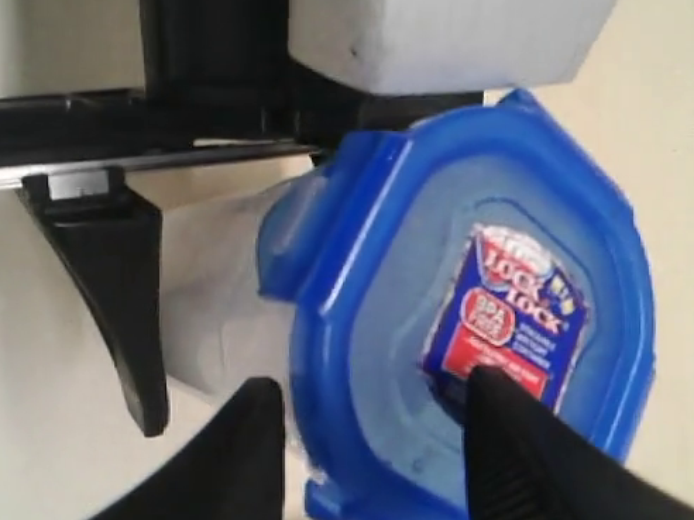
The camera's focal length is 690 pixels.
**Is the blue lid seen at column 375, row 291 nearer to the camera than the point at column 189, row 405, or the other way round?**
the blue lid seen at column 375, row 291

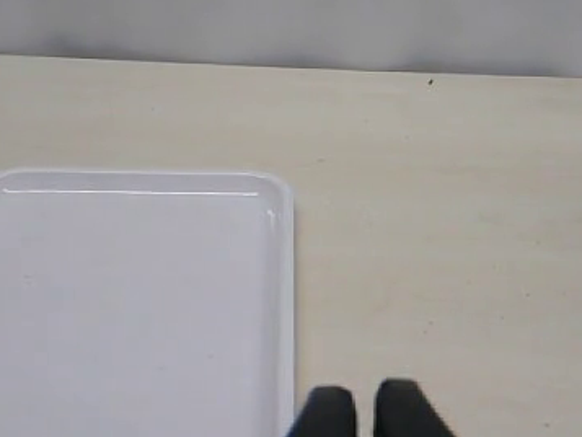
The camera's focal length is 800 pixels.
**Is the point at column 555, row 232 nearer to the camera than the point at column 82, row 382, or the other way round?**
the point at column 82, row 382

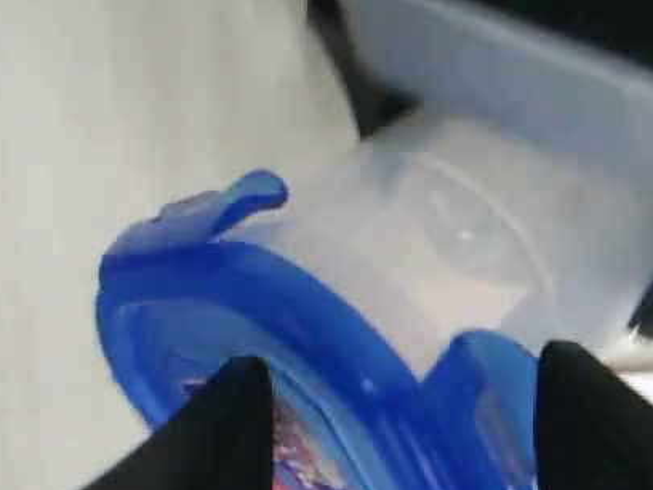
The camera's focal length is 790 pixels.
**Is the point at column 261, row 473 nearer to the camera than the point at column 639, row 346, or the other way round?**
the point at column 261, row 473

